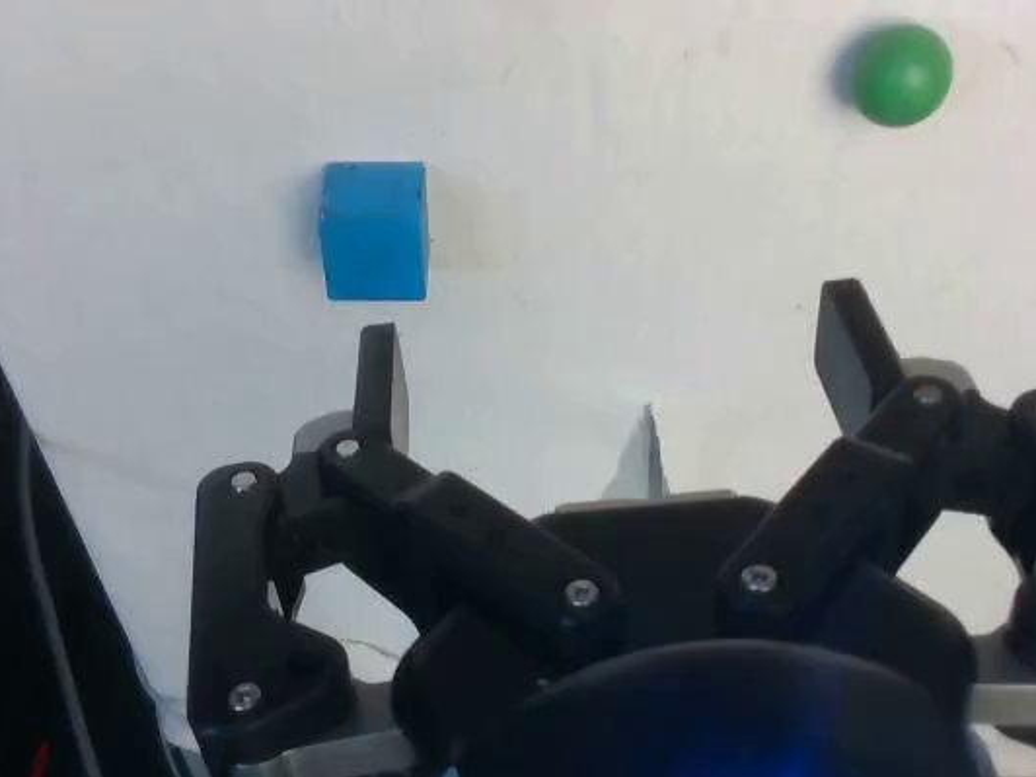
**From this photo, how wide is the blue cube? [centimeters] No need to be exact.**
around 5 cm

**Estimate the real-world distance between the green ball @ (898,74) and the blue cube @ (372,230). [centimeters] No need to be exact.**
around 24 cm

